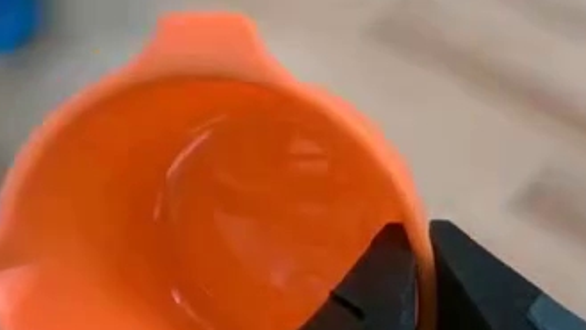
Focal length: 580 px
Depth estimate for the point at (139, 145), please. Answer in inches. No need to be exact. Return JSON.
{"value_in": 5}

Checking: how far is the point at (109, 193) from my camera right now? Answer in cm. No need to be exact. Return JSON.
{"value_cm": 13}

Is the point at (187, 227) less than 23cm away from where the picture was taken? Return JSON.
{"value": true}

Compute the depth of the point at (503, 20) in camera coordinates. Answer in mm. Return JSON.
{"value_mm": 278}

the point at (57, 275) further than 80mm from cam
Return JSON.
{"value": true}

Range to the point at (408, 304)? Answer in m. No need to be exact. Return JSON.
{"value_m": 0.07}

